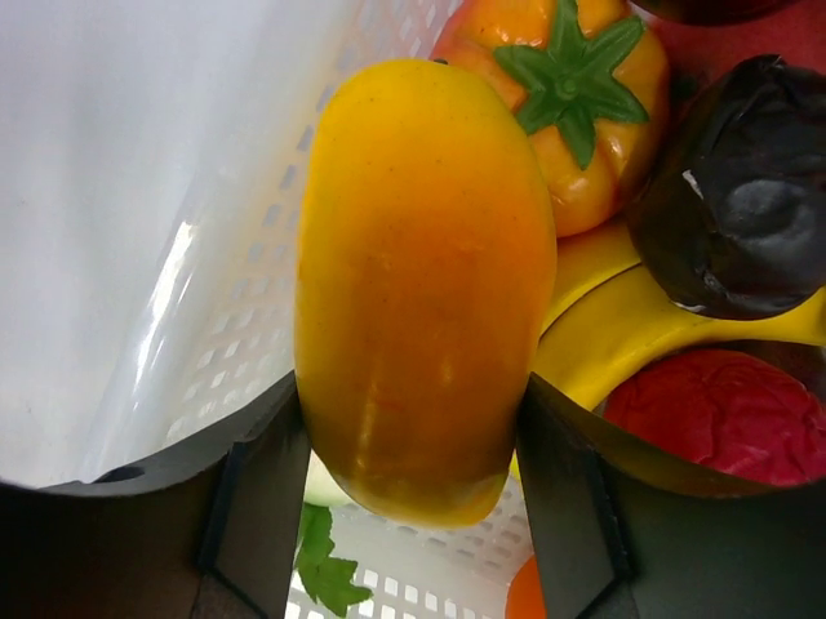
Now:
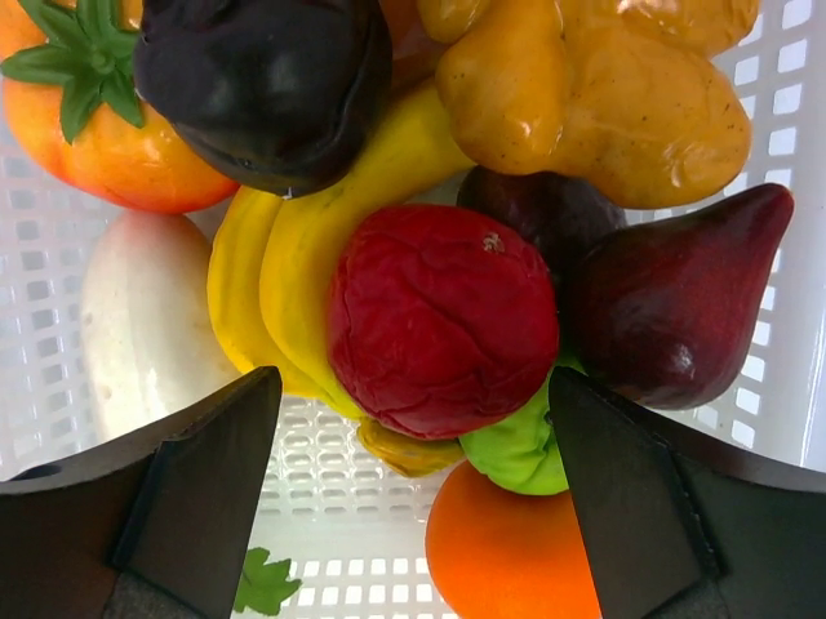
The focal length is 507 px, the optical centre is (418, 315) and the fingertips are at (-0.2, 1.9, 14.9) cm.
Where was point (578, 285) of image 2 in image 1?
out of view
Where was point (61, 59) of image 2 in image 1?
[542, 69]
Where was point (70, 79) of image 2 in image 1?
[541, 90]
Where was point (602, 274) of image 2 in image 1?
out of view
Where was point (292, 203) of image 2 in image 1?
[671, 307]
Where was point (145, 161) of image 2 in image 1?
[556, 195]
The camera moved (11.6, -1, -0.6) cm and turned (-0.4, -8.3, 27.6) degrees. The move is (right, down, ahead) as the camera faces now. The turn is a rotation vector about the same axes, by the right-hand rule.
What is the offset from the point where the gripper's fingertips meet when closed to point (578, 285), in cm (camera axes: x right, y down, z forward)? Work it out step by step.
Match in image 1: out of view, so can't triangulate
Estimated depth ~ 14.1 cm
Right of the camera = (x - centre x) * depth / focal length = (578 - 418) * 14.1 / 507 = 4.4 cm
Down from the camera = (y - centre y) * depth / focal length = (285 - 315) * 14.1 / 507 = -0.8 cm
From the fingertips = (right, down, depth) - fingertips = (4.4, -0.8, 14.1) - (-0.2, 1.9, 14.9) = (4.6, -2.7, -0.8) cm
Would the fingertips close on that exact spot? no
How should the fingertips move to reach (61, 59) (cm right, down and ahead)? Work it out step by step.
Match in image 1: (542, 69)
Lens distortion: small
With the camera's turn undone = (542, 69) rotated by (0.4, 8.3, -27.6) degrees = (485, 9)
Disparity in x = 485 - 61 = 424 px
Pixels from centre = 485 - 418 = 67 px
Depth = (focal length * move right - pixels from centre * move ahead) / disparity = (507 * 11.6 - 67 * (-0.6)) / 424 = (5881.2 - (-40.2)) / 424 = 5921.4 / 424 = 14.0 cm
Right of the camera ~ -10.0 cm
Down from the camera ~ -7.2 cm
From the fingertips = (right, down, depth) - fingertips = (-10.0, -7.2, 14.0) - (-0.2, 1.9, 14.9) = (-9.8, -9.1, -0.9) cm
Would the fingertips close on that exact spot? no
